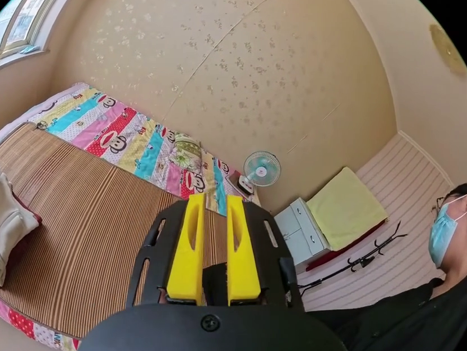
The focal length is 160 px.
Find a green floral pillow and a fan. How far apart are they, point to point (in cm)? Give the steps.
Green floral pillow: pixel (186, 151), depth: about 144.8 cm
Fan: pixel (261, 168), depth: about 166.2 cm
Gap in the image plane: about 77.8 cm
Depth gap = 166.2 - 144.8 = 21.4 cm
Total distance = sqrt(gap in the image plane^2 + depth gap^2) = sqrt(77.8^2 + 21.4^2) = 80.7 cm
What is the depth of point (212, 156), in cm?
186.9
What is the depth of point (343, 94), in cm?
137.9
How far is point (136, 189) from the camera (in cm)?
88.4
